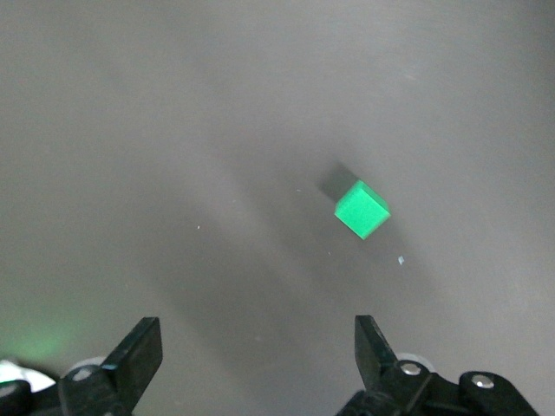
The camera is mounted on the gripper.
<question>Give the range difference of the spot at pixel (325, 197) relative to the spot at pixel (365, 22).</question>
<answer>The gap is 0.056 metres.</answer>
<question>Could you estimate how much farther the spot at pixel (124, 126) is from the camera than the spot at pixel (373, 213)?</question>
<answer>by 0.052 metres</answer>
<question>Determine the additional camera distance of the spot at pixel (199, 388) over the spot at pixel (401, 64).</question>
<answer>Around 0.174 metres, I think.</answer>
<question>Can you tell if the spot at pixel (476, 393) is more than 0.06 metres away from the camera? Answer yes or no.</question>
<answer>yes</answer>
